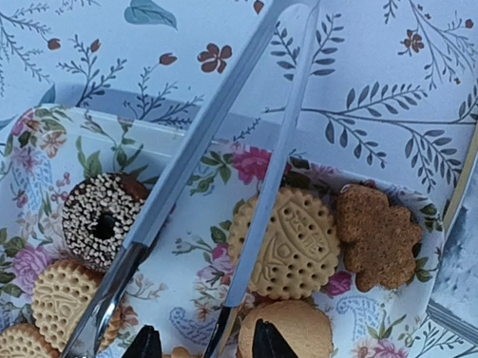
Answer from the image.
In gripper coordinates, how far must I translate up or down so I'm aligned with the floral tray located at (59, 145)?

35 millimeters up

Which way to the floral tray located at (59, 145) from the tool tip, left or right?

left

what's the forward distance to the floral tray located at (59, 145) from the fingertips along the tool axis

82 millimeters

